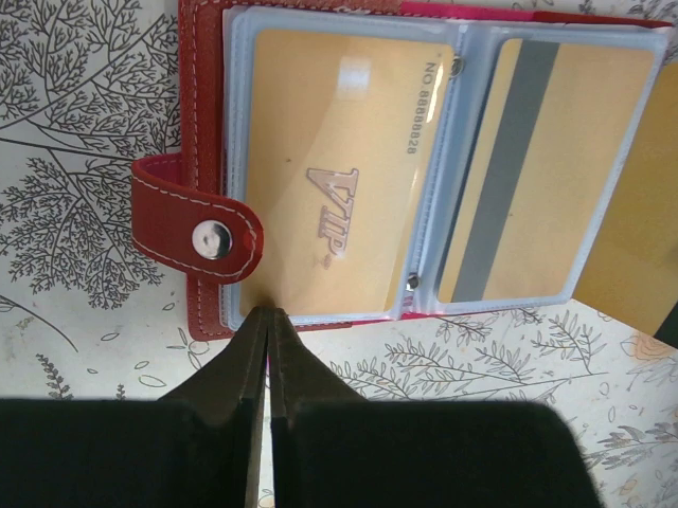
Judging from the image, the golden VIP card at column 346, row 89 is about 3.3 in long.
